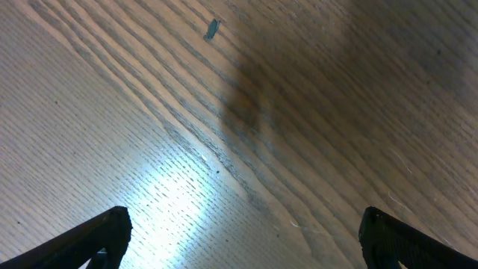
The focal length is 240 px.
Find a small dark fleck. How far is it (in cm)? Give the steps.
Location: (213, 28)
Edge pixels: (206, 39), (217, 21)
Size in pixels = sqrt((217 - 206)^2 + (39 - 21)^2) = 21 px
Real size: about 1.4 cm
Depth = focal length * real size / size in pixels = 240 * 1.4 / 21 = 16.0 cm
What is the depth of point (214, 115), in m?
0.172
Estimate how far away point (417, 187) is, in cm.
17.2
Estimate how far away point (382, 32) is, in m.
0.159
